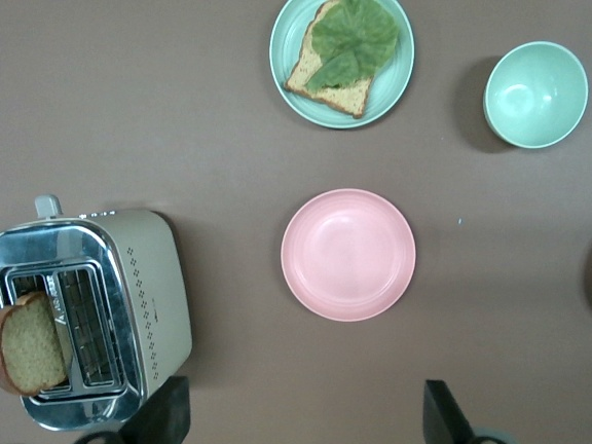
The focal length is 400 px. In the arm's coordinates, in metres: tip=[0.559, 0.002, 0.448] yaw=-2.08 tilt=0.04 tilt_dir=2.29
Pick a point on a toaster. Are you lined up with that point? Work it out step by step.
Toaster: pixel (106, 266)
Spot straight below the gripper: (329, 254)
Offset right in the picture: about -0.245 m
Offset up in the picture: about 0.014 m (as if seen from straight overhead; perspective puts the point's pixel below the landing spot)
Picture right, in the arm's axes = (cos(yaw), sin(yaw)) = (cos(-2.08), sin(-2.08)) = (-0.487, -0.873)
Picture up, in the arm's axes = (-sin(yaw), cos(yaw)) = (0.873, -0.487)
Move = offset right * picture right + offset up * picture up = -0.245 * (-0.487, -0.873) + 0.014 * (0.873, -0.487) = (0.132, 0.207) m
Goal = tip + move = (0.559, 0.002) + (0.132, 0.207) = (0.691, 0.209) m
Distance to move = sqrt(0.132^2 + 0.207^2) = 0.246 m
Lined up (within 0.02 m)? 0.246 >= 0.02, so no
